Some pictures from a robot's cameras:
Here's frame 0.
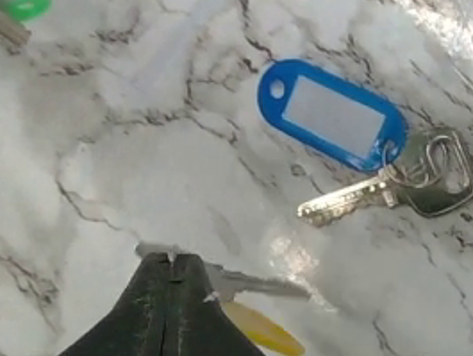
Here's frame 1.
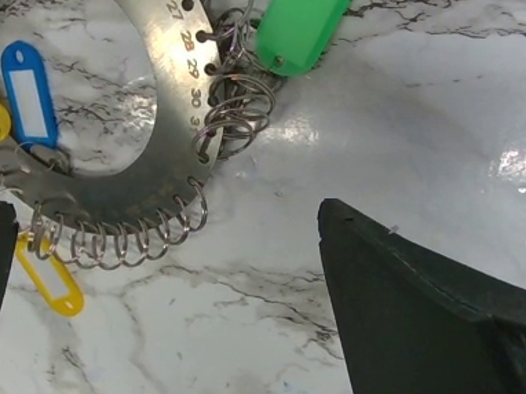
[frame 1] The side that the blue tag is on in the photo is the left.
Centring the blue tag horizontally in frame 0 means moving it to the left.
